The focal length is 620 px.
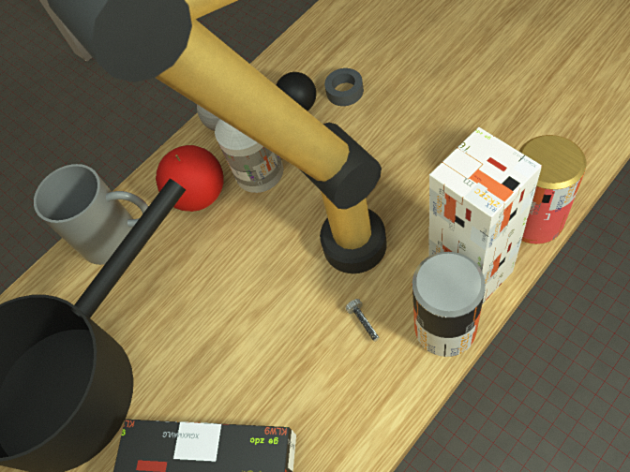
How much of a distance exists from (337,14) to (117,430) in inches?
25.68

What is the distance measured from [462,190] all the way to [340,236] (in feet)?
0.628

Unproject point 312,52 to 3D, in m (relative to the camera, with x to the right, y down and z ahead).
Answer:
(-0.003, -0.267, 0.903)

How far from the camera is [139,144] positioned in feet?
6.864

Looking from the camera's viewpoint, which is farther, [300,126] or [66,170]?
[66,170]

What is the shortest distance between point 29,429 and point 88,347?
0.105m

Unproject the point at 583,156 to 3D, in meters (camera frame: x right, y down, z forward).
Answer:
(0.265, -0.078, 0.609)

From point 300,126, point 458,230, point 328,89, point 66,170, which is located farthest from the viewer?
point 328,89

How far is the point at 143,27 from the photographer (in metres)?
0.327

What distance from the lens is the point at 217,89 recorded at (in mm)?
402

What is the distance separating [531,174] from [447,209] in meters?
0.076

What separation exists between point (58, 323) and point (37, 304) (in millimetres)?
52

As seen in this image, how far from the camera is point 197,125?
870mm

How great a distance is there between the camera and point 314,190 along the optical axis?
78.6 centimetres

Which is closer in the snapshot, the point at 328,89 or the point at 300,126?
the point at 300,126

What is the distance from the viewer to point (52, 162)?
2.115 meters

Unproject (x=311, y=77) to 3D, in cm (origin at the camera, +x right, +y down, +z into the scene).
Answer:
(-0.4, -22.5, 88.1)

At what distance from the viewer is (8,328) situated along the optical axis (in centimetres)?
69.4

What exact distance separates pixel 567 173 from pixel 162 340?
47.4 cm

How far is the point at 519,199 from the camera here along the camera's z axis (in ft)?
1.735

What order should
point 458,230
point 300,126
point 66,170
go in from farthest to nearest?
point 66,170, point 458,230, point 300,126

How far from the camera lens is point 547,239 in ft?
2.261
